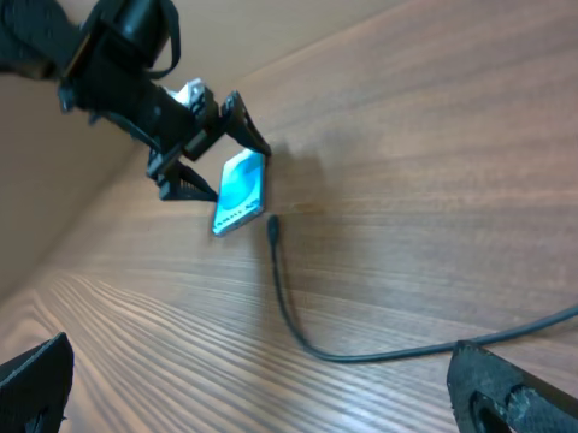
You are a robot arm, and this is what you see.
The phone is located 15 inches from the end effector's fingertips.
